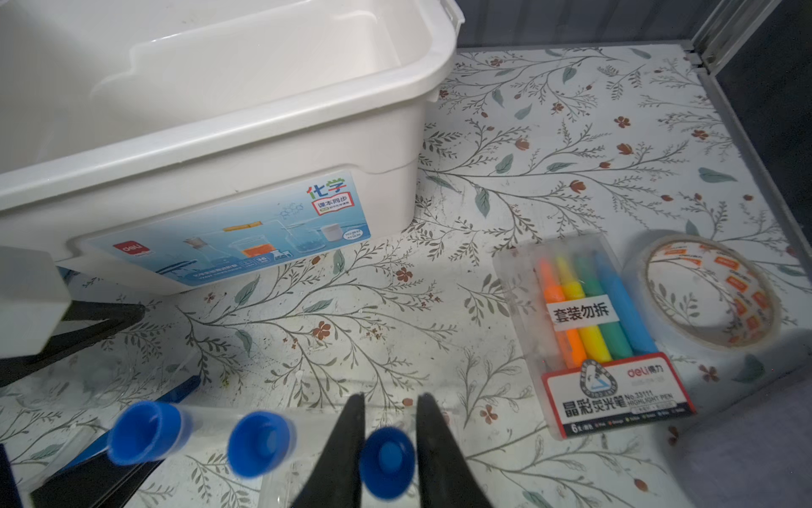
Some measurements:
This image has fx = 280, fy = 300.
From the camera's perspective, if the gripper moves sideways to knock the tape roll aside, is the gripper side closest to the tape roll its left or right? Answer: Right.
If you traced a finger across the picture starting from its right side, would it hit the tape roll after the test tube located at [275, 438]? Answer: No.
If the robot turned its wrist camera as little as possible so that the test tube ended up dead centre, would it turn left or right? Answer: Left.
